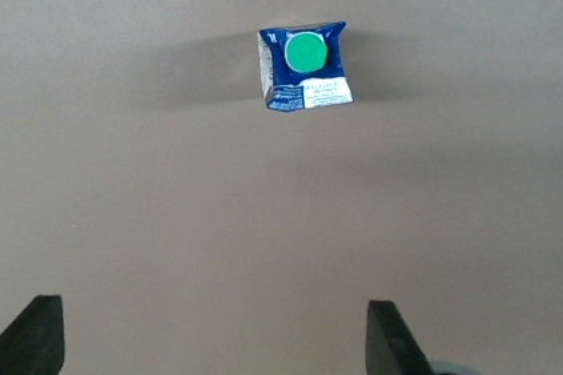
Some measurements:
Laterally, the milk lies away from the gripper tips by 52 mm to the right.
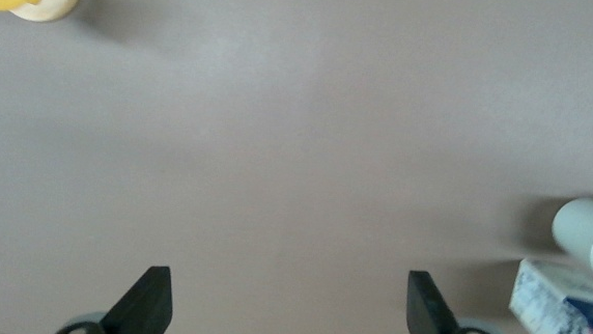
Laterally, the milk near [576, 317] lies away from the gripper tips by 287 mm to the right.
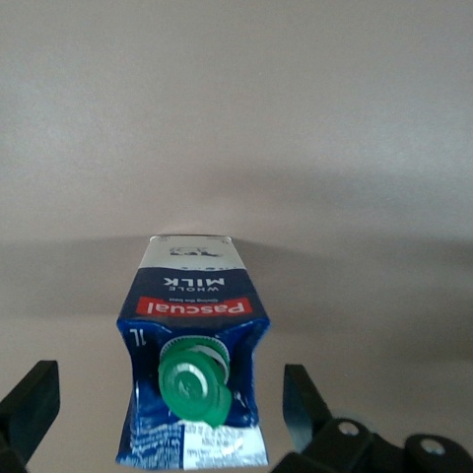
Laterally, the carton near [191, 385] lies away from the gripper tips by 9 mm to the right.
